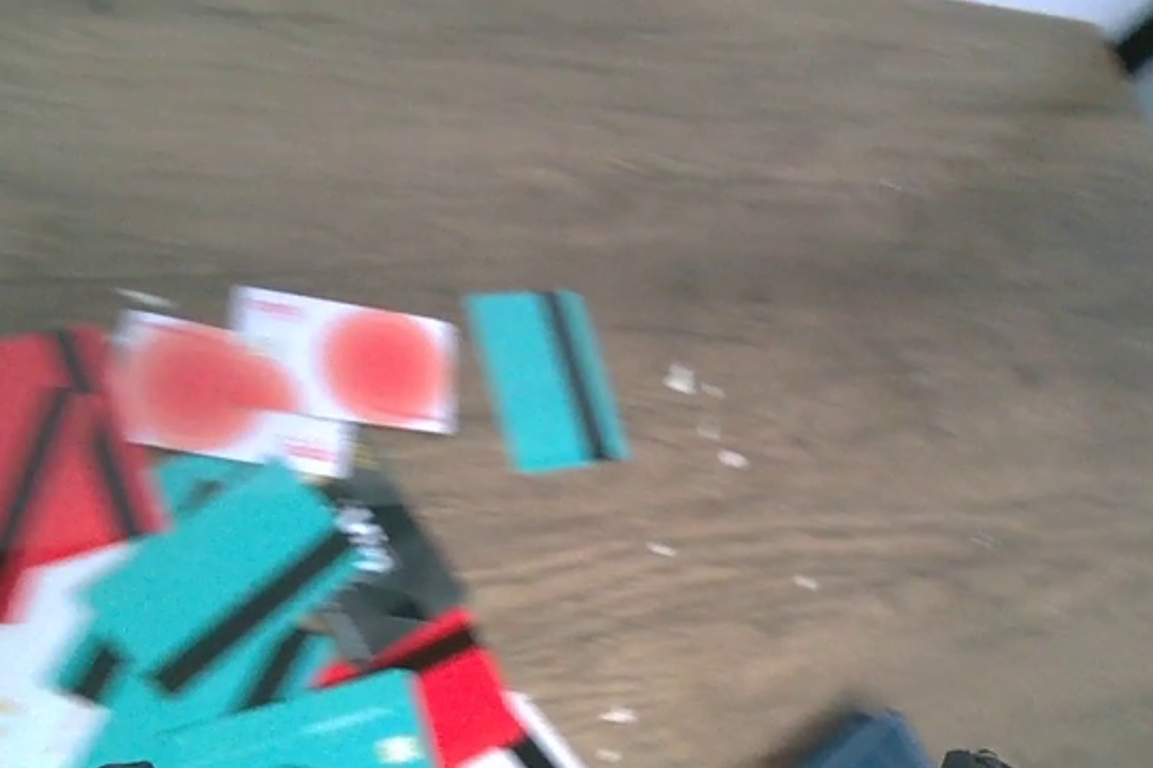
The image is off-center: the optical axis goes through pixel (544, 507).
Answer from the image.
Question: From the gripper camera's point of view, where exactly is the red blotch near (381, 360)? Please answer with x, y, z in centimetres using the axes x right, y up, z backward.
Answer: (-6.8, 6.1, -34.6)

